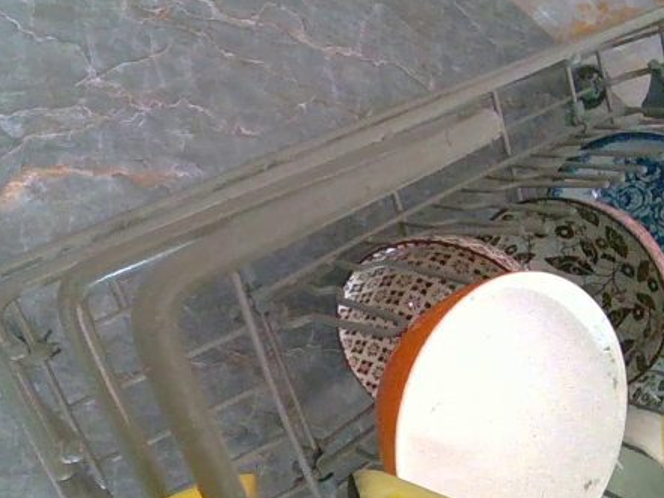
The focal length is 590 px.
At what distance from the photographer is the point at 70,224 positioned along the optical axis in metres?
0.282

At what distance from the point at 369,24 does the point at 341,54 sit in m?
0.034

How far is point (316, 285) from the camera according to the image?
1.190ft

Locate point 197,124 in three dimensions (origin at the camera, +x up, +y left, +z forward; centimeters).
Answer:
(6.8, 7.3, 32.4)

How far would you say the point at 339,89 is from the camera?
381 mm

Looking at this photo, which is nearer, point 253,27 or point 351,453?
point 253,27

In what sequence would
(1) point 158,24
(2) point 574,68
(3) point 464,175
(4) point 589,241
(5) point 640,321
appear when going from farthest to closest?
(2) point 574,68 > (3) point 464,175 > (4) point 589,241 > (5) point 640,321 > (1) point 158,24

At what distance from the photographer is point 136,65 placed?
306mm

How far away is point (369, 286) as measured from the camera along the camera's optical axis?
0.315 meters

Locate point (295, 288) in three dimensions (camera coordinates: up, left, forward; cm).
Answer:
(-2.3, 2.2, 35.1)

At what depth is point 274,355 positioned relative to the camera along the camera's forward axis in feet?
1.125

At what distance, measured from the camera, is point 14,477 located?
0.261m

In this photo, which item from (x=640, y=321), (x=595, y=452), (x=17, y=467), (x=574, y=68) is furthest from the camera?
(x=574, y=68)

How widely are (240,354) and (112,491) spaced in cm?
9.7

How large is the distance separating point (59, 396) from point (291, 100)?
0.695 feet

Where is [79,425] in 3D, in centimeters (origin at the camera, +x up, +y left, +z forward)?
(-8.6, 12.3, 27.7)

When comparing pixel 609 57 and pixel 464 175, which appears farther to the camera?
pixel 609 57

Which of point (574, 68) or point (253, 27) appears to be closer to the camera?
point (253, 27)

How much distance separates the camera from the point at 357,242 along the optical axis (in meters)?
0.377

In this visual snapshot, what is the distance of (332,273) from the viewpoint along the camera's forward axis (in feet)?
1.212

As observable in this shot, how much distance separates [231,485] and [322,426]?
0.308m

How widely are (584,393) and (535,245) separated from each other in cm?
15.5

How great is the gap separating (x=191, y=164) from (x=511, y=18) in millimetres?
304
